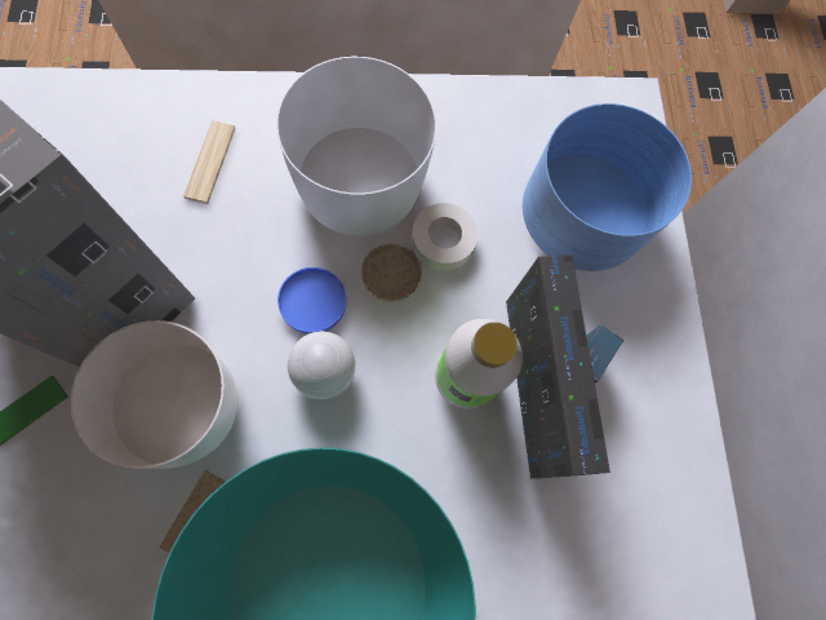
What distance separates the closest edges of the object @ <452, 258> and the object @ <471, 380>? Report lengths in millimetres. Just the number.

74

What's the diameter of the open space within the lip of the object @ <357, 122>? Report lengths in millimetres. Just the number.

129

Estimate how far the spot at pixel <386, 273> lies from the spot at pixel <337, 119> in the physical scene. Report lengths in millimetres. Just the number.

160

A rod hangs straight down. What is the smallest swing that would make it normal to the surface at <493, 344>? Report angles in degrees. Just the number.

0

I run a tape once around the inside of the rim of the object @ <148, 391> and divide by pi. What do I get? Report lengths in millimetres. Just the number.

108

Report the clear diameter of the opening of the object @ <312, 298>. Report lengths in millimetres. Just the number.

59

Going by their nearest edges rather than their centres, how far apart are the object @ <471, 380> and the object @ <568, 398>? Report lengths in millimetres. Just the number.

16

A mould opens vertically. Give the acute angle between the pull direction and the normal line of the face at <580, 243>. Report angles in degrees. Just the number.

90

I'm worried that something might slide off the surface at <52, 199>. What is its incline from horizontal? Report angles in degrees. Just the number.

90

